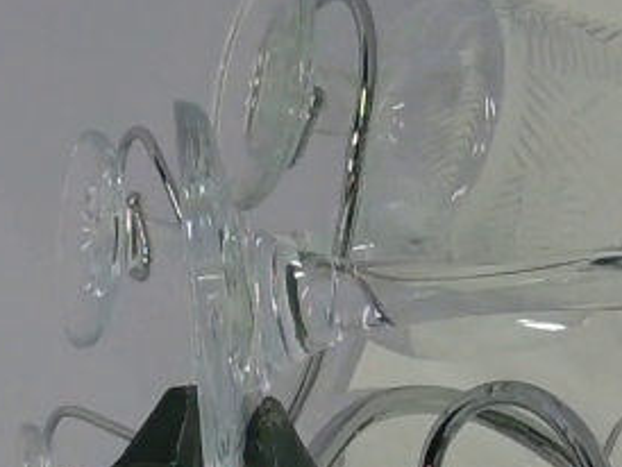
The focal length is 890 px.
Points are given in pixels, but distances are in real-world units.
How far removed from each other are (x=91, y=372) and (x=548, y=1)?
0.410m

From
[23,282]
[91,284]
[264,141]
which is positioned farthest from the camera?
[23,282]

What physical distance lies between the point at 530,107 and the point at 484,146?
0.015 m

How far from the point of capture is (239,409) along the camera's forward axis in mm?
128

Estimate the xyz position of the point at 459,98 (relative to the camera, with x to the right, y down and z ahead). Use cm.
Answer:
(3.2, -2.9, 20.3)

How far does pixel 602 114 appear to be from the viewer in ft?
0.737

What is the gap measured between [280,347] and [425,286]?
0.084ft

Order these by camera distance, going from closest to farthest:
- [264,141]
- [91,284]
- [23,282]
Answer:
[264,141]
[91,284]
[23,282]

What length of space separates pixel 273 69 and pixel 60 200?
414 millimetres

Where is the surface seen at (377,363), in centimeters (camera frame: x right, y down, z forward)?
(5.1, 10.3, 70.2)

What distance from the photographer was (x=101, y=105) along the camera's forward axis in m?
0.576

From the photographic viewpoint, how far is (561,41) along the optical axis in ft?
0.720

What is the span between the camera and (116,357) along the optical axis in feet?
2.152

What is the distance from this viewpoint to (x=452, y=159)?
20.4 centimetres

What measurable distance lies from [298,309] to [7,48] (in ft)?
1.491

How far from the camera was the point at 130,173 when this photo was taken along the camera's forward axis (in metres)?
0.283

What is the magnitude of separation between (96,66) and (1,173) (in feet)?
0.303

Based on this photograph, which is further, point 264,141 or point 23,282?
point 23,282

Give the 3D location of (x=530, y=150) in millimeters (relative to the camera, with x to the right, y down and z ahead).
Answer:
(49, -18, 210)

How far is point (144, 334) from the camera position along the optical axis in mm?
659

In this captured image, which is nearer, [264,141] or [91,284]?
[264,141]

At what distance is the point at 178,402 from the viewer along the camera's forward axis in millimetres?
133
